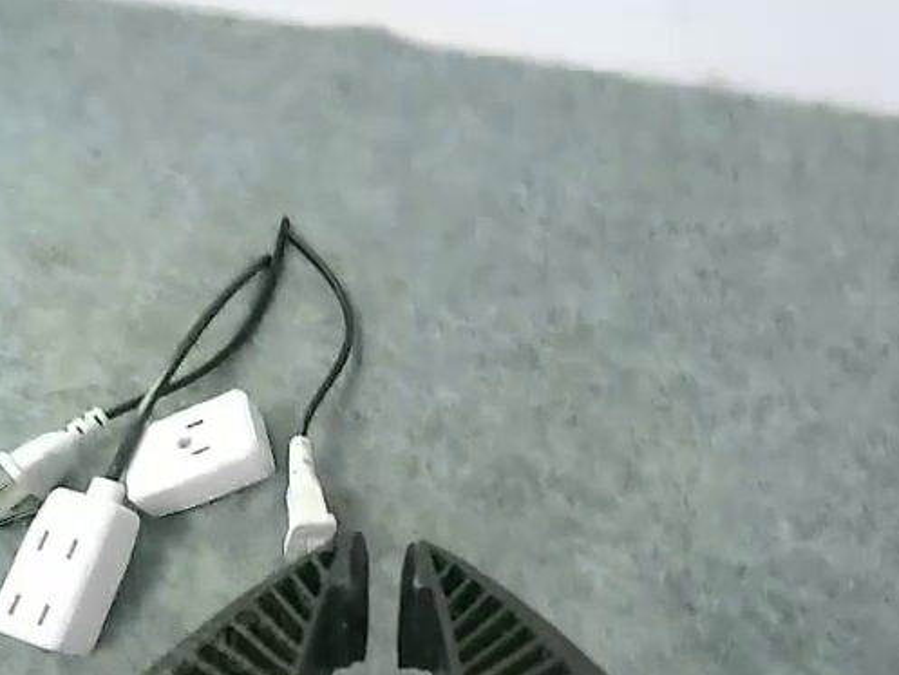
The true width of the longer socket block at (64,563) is 33 millimeters.
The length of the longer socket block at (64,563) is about 58 millimeters.
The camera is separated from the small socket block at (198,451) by 286 millimeters.
